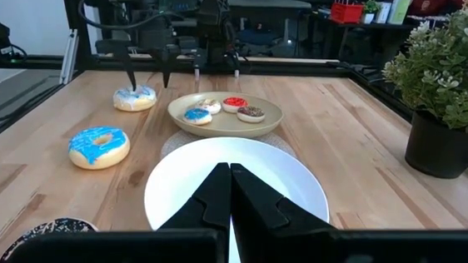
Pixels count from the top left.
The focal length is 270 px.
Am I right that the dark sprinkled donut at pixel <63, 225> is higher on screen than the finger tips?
No
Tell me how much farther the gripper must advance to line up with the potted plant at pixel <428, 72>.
Roughly 22.0 cm
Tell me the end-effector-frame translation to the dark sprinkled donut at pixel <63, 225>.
Left: 14.2 cm, down: 11.4 cm, forward: 10.4 cm
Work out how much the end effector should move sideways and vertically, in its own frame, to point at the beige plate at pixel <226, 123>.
Right: 2.4 cm, down: 10.3 cm
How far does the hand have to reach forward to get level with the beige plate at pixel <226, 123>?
Roughly 34.8 cm
